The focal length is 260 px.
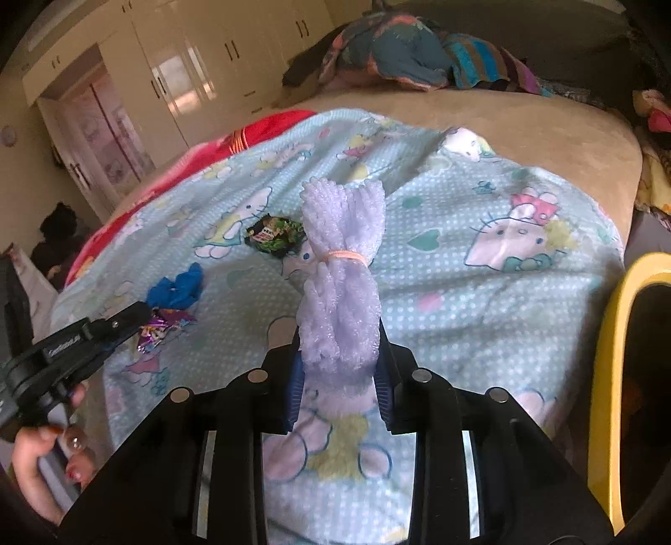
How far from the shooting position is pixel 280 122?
57.5 centimetres

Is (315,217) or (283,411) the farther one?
(315,217)

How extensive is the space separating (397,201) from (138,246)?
1.426 feet

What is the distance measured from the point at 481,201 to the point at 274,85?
2.799 meters

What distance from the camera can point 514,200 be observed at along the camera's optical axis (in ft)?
0.637

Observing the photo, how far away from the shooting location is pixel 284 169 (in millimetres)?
383

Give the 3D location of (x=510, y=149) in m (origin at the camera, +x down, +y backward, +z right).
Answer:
(-0.190, -0.315, 0.284)

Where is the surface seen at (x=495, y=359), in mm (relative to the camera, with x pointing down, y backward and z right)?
(54, -122, 92)

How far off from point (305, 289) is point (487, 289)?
12.3 centimetres

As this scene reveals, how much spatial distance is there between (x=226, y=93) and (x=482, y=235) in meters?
2.762

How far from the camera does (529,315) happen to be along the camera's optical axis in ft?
0.422

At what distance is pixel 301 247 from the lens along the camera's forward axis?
10.05 inches

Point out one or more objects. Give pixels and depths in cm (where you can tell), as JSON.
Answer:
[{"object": "yellow-rimmed bin", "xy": [608, 377]}, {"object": "blue bag", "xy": [178, 289], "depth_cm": 23.0}]

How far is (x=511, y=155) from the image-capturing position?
0.301 m

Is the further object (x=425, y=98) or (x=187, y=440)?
(x=425, y=98)

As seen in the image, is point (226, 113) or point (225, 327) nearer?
point (225, 327)

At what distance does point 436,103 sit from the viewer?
0.601 meters

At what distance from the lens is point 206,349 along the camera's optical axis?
0.183 meters
